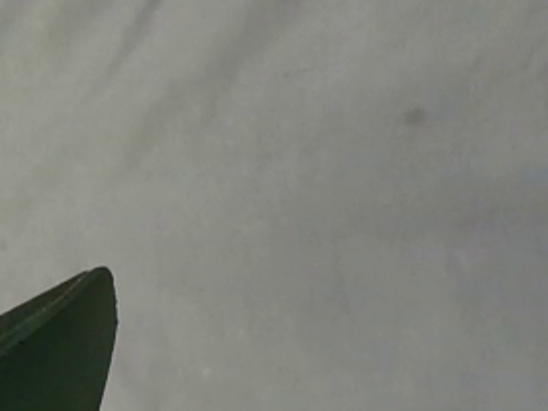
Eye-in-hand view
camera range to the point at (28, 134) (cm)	28.7
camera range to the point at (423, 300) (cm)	26.2
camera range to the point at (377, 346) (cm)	26.9
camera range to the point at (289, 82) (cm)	25.8
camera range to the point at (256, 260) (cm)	27.4
